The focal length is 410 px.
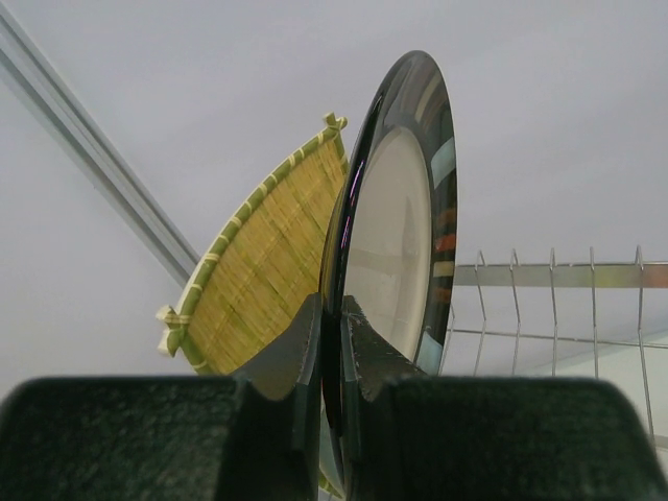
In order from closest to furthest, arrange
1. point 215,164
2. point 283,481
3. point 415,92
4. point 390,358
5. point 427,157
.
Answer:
point 283,481, point 390,358, point 415,92, point 427,157, point 215,164

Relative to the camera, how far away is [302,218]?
0.30 m

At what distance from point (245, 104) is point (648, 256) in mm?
557

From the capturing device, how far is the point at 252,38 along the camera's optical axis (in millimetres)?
374

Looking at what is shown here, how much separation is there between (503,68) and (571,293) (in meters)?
0.34

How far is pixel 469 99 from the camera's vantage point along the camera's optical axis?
41.8 cm

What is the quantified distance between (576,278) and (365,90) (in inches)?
10.27

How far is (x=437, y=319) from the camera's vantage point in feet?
0.97

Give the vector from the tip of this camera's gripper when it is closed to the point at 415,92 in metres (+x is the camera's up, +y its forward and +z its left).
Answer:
(0.097, 0.048, -0.040)

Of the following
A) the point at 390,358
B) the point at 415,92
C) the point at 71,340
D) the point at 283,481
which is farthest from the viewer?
the point at 71,340

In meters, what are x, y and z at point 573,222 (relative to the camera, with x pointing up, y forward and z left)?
(0.043, 0.512, -0.299)

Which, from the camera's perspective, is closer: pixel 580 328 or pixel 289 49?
pixel 289 49

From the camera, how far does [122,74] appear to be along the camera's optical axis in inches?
15.14

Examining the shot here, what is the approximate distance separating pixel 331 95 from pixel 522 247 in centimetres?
31.3

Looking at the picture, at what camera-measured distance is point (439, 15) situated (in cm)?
37.3

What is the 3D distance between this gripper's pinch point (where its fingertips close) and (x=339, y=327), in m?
0.03

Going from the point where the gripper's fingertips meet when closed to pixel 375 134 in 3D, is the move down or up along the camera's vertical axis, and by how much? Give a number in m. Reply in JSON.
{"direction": "up", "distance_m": 0.059}

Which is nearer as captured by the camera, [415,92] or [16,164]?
[415,92]

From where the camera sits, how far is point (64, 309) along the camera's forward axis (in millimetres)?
514

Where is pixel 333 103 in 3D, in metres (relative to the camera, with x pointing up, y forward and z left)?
(0.155, 0.413, 0.003)

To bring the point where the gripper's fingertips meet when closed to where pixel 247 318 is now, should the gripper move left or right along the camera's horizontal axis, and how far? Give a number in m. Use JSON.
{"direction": "left", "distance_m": 0.051}

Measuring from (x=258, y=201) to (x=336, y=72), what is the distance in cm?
20.3

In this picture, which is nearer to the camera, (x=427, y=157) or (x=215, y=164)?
(x=427, y=157)

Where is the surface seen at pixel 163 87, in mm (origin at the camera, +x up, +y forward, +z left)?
(165, 394, 167)

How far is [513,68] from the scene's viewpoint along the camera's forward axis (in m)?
0.40

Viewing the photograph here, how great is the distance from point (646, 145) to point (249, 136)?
44.3 centimetres

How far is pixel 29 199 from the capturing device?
0.42m
